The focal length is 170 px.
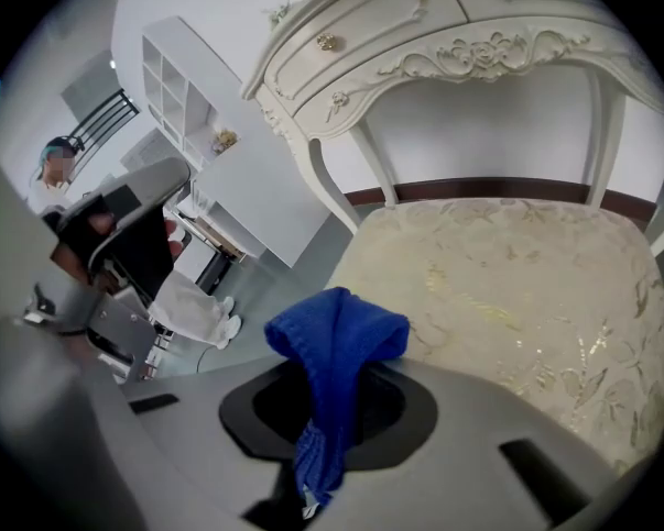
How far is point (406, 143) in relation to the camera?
599 mm

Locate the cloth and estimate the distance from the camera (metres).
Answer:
[335, 363], 0.078 metres

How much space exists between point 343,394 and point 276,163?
1.108m

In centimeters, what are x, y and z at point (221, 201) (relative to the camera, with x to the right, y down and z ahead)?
(-55.7, -32.4, 71.7)

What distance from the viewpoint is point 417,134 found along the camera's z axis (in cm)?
54.1

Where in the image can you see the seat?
(515, 309)

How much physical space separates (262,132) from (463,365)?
1.192 metres

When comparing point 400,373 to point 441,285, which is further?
point 441,285

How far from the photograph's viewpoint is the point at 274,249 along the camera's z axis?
0.961m

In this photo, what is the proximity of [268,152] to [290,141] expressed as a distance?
59.9 cm

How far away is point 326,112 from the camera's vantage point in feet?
0.863

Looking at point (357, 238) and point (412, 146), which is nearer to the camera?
point (357, 238)

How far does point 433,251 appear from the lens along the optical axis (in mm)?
122

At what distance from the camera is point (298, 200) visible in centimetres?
102.6

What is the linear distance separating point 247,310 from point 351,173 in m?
1.123

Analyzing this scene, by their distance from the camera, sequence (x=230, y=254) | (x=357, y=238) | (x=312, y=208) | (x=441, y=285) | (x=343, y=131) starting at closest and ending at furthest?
(x=441, y=285) → (x=357, y=238) → (x=343, y=131) → (x=312, y=208) → (x=230, y=254)

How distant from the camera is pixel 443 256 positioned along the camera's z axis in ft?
0.377

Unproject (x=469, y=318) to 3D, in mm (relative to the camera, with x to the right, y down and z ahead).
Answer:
(84, 32, 82)

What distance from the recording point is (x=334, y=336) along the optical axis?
0.087m
